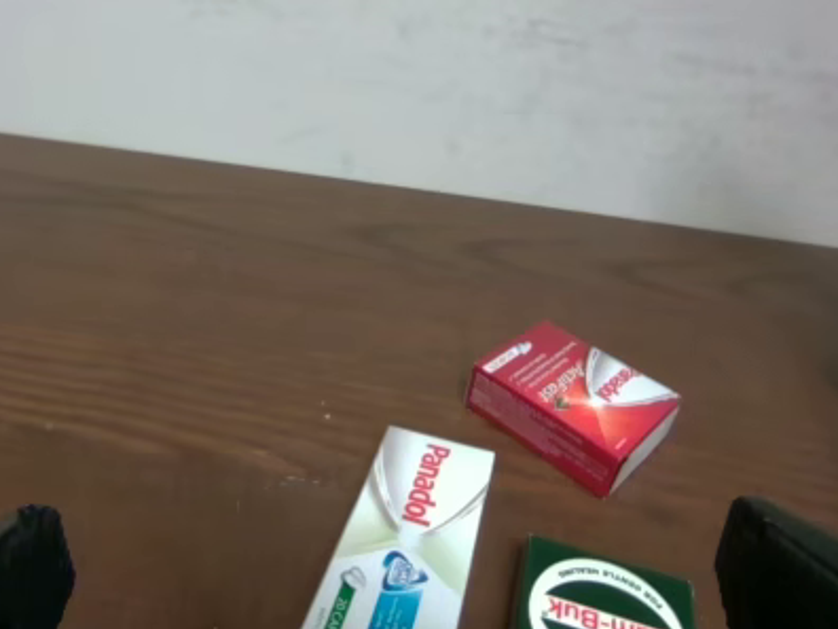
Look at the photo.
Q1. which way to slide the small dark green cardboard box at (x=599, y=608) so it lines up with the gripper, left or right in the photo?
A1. Left.

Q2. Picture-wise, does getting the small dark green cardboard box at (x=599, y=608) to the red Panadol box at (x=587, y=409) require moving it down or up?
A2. Up.

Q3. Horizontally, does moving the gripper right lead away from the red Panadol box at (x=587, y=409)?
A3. No.

